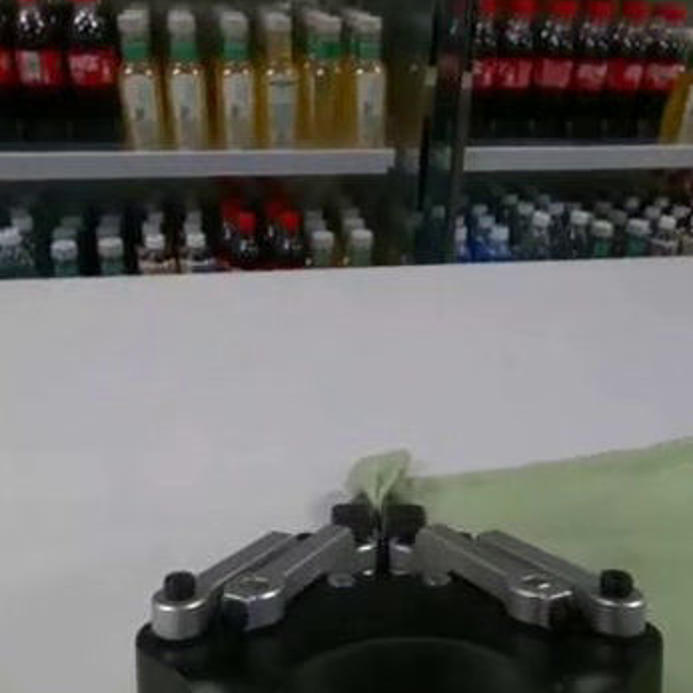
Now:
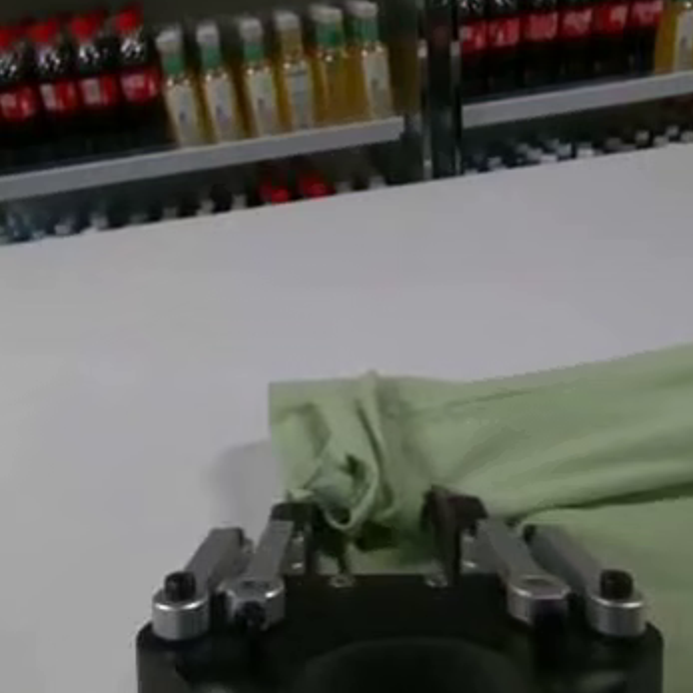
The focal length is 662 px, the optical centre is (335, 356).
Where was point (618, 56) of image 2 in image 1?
[627, 118]
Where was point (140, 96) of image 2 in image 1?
[91, 82]
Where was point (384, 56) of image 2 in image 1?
[382, 79]
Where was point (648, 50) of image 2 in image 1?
[656, 117]
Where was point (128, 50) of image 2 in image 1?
[82, 24]
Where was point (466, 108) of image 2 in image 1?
[467, 151]
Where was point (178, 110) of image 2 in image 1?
[135, 105]
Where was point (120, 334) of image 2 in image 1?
[41, 522]
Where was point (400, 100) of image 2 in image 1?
[393, 130]
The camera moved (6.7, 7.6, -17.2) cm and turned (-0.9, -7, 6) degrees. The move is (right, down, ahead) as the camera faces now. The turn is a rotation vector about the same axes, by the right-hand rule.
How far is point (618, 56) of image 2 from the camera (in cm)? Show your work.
Same point in image 1: (627, 118)
Lens distortion: small
With the camera's turn undone = (627, 118) rotated by (0.9, 7, -6) degrees = (702, 55)
Shift in x = 702 - 618 = 84 px
Pixels from centre = 702 - 335 = 367 px
Depth = (focal length * move right - pixels from centre * move ahead) / shift = (662 * 6.7 - 367 * (-17.2)) / 84 = (4435.4 - (-6312.4)) / 84 = 10747.8 / 84 = 127.9 cm
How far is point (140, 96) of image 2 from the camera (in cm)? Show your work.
Same point in image 1: (91, 82)
Lens distortion: small
With the camera's turn undone = (91, 82) rotated by (0.9, 7, -6) degrees = (151, 103)
Shift in x = 151 - 140 = 11 px
Pixels from centre = 151 - 335 = -184 px
Depth = (focal length * move right - pixels from centre * move ahead) / shift = (662 * 6.7 - (-184) * (-17.2)) / 11 = (4435.4 - 3164.8) / 11 = 1270.6 / 11 = 115.5 cm
